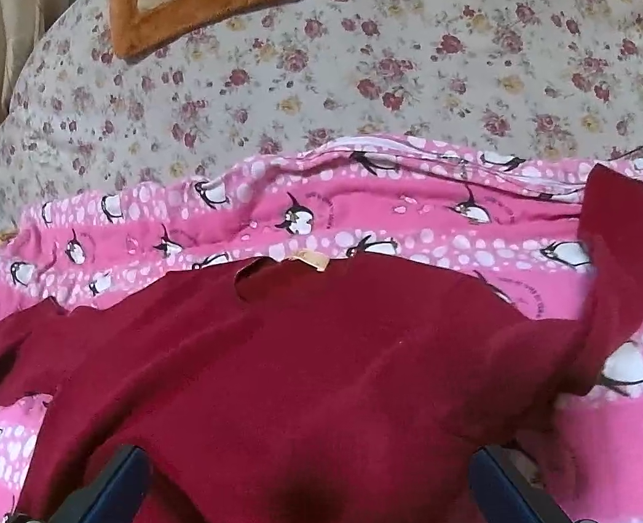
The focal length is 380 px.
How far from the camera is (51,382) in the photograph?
29.0cm

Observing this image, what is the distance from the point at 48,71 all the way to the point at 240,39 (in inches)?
15.59

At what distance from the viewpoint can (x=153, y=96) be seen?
47.1cm

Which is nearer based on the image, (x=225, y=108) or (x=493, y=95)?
(x=493, y=95)

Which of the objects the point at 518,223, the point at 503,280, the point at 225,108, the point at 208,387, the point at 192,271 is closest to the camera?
the point at 208,387

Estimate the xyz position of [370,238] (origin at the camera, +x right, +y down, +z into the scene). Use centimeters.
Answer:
(4.8, -2.3, 36.8)

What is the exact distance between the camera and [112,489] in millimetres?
73

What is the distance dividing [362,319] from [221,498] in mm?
154

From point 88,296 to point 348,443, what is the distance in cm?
45.1

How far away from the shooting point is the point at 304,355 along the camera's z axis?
0.249 meters

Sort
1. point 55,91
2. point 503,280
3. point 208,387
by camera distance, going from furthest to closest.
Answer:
1. point 55,91
2. point 503,280
3. point 208,387

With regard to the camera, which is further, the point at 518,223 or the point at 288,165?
the point at 288,165

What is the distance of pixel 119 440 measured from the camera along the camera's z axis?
20.6 cm

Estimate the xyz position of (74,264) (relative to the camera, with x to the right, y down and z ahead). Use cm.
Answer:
(-38.6, -1.4, 51.0)

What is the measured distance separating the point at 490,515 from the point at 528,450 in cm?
10.5

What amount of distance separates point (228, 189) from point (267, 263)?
0.104 meters

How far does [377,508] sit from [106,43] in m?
0.666

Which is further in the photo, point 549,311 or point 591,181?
point 591,181

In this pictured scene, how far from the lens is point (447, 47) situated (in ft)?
1.194

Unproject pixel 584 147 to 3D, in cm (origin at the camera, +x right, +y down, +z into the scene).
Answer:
(28.3, -14.0, 32.8)

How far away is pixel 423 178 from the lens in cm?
37.2

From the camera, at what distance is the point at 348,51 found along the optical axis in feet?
1.276

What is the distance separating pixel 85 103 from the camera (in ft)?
1.676
